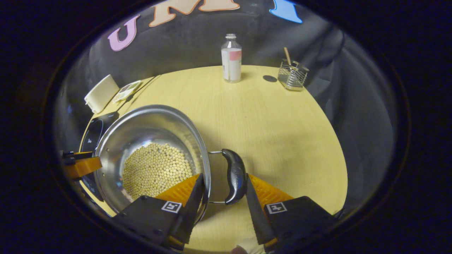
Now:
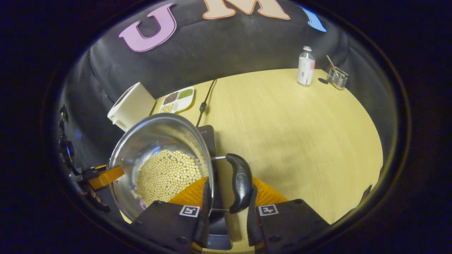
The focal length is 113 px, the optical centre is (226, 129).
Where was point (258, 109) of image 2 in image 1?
[158, 102]
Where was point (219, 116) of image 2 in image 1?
[135, 106]
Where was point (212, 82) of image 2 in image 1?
[153, 77]
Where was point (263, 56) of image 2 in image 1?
[202, 52]
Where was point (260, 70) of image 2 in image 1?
[200, 66]
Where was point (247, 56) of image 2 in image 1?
[185, 53]
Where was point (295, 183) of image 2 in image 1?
[138, 170]
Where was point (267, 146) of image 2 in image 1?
hidden
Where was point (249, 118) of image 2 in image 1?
hidden
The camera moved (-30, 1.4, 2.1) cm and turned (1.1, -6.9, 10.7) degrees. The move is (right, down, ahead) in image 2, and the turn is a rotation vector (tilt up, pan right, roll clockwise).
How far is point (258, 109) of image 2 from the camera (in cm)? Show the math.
In image 1: (158, 102)
Lens distortion: too large to triangulate
Depth ≈ 32.7 cm
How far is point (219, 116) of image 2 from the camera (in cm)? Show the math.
In image 1: (135, 106)
Lens distortion: too large to triangulate
Depth ≈ 34.4 cm
